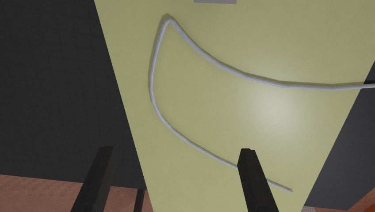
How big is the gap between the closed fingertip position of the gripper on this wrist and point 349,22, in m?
0.198

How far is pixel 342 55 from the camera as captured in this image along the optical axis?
23.1 centimetres

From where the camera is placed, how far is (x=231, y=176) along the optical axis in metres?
0.356

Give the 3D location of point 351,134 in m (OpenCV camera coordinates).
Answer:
(0.213, 0.037, 0.298)

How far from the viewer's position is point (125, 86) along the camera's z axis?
0.256 meters

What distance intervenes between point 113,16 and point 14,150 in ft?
0.839

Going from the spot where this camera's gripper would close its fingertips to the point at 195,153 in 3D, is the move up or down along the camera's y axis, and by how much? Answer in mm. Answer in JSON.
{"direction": "down", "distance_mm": 33}

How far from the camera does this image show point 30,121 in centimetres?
29.0

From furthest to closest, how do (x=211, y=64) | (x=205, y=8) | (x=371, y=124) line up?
(x=371, y=124)
(x=211, y=64)
(x=205, y=8)

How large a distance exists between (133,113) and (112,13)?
11.7 centimetres

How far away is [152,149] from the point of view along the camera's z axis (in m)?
0.319

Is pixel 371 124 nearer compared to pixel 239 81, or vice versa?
pixel 239 81

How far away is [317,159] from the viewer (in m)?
0.330

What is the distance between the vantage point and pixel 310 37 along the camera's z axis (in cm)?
22.0

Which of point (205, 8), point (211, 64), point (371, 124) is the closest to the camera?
point (205, 8)

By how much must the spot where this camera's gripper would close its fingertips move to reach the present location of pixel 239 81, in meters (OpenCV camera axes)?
(0.063, -0.060, 0.096)

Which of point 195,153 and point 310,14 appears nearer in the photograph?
point 310,14

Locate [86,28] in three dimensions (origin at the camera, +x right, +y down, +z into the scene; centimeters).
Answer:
(-9.5, -7.3, 21.7)

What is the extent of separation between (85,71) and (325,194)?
1.349ft

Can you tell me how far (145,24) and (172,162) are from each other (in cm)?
20.2

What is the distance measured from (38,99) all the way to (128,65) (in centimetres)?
12.3

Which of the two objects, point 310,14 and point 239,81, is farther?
point 239,81

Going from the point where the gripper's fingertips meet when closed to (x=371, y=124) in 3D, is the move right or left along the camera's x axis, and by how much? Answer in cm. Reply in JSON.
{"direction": "right", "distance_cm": 23.6}

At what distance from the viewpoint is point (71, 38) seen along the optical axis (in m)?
0.223

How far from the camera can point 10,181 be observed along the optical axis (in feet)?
6.119

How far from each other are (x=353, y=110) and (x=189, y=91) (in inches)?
7.80

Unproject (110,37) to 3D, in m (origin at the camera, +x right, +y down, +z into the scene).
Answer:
(-0.074, -0.066, 0.221)
